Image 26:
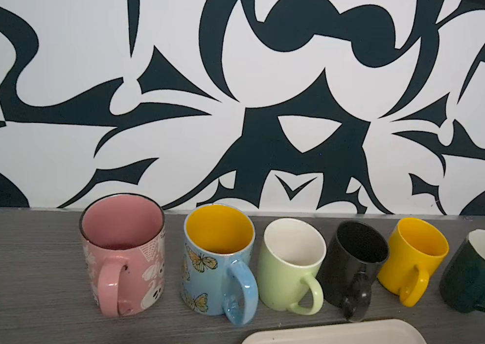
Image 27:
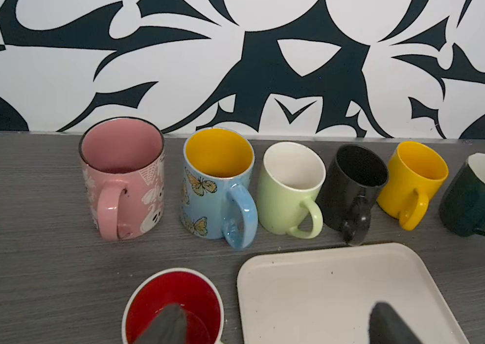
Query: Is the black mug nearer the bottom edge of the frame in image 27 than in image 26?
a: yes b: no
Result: b
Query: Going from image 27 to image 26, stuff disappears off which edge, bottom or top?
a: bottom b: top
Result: a
